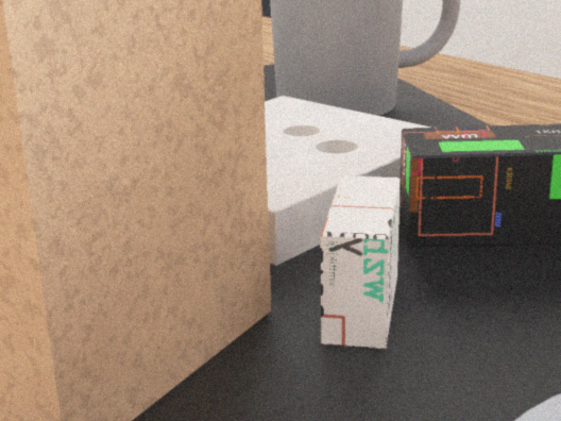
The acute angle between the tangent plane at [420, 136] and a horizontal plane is 0°.
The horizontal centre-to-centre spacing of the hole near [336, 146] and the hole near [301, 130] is 2.8 centimeters.
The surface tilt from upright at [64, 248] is 0°.
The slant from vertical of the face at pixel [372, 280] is 0°.
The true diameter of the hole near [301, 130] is 1.6 centimeters.
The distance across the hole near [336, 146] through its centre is 1.8 centimeters.
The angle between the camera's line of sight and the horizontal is 22°.
